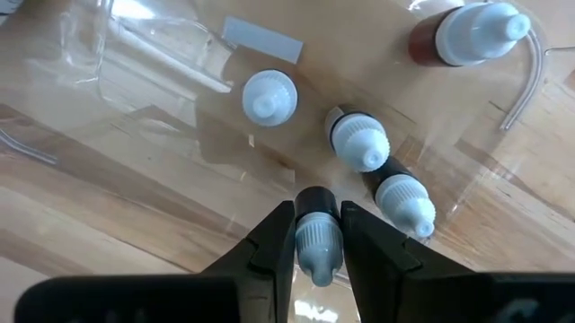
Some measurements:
Is the white cap near (270, 92) narrow enough for gripper fingers that max out at 3 centimetres? yes
In camera-relative terms, what left/right, up/down and forward/back movement carries the small bottle near (354, 130) to the position of the white cap near (270, 92)? 2.5 centimetres left, 1.1 centimetres up, 0.3 centimetres back
